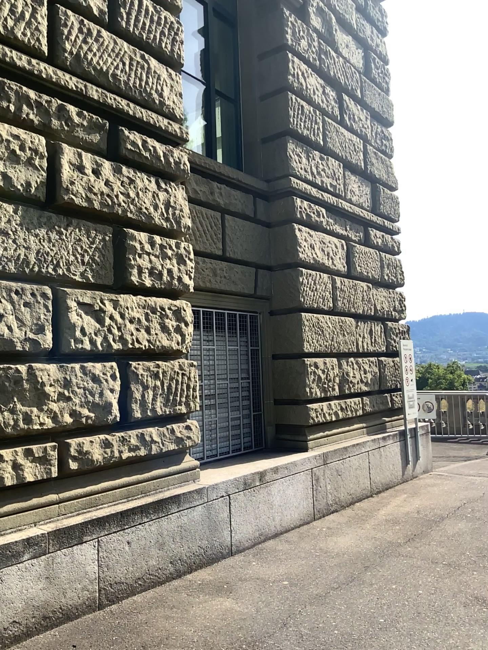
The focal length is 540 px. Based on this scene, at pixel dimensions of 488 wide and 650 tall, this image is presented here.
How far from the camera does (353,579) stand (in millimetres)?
3926

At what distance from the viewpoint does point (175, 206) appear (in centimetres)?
456

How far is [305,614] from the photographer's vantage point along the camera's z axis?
3.34m

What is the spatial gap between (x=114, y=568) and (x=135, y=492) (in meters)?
0.54

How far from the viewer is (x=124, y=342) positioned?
3.99 meters

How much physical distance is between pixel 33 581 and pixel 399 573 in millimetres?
2556

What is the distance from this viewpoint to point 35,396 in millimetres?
3410

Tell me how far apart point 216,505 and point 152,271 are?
1.95m

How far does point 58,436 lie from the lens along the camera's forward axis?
3.50m

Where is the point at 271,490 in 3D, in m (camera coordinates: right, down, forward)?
(0.27, 1.58, 4.95)

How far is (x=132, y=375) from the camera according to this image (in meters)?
4.02

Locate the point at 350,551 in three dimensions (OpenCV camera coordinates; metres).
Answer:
(0.90, 1.96, 4.54)

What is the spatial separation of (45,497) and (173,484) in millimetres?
1098

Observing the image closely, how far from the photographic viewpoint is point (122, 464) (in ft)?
12.7

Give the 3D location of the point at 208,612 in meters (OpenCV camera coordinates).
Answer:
(-0.22, 1.84, 3.38)

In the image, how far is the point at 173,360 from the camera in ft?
14.3

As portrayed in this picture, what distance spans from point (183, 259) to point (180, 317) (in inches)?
19.7
